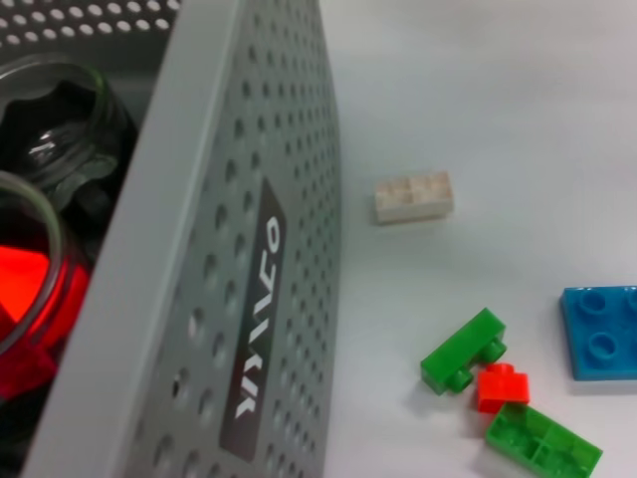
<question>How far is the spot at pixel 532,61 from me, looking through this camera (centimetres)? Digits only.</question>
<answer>28</answer>
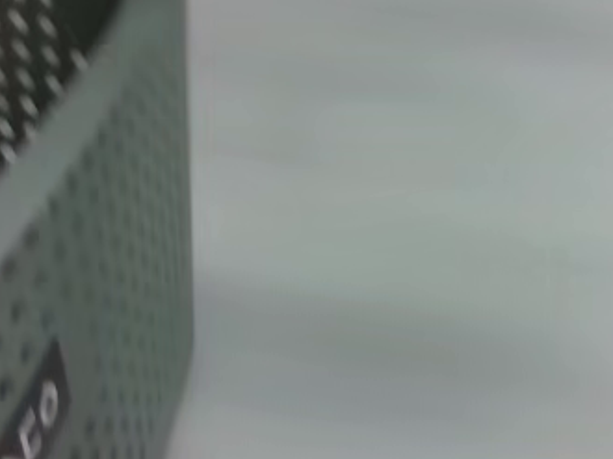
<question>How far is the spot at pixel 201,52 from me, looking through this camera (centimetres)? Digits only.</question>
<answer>58</answer>
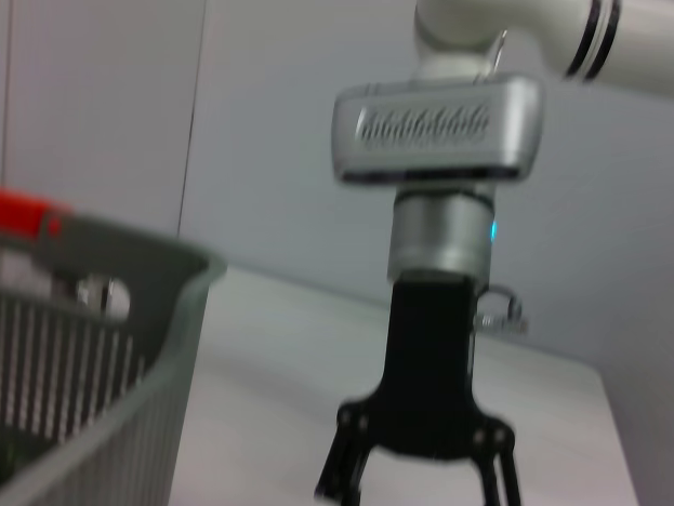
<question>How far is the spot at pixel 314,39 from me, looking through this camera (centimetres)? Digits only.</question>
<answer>84</answer>
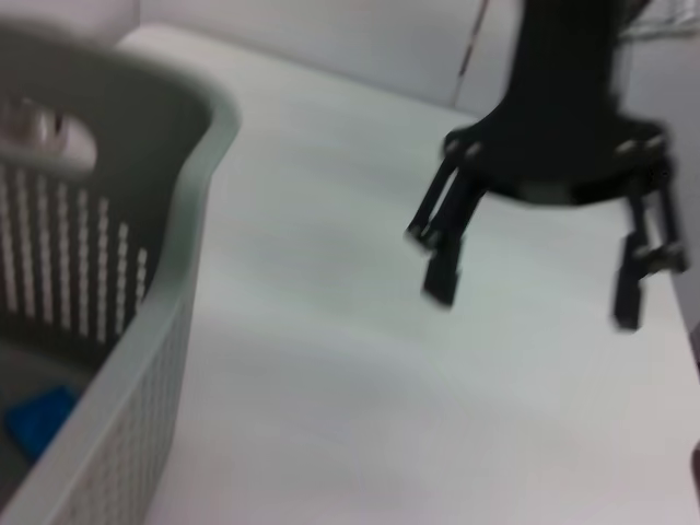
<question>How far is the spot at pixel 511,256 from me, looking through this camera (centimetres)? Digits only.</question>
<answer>55</answer>
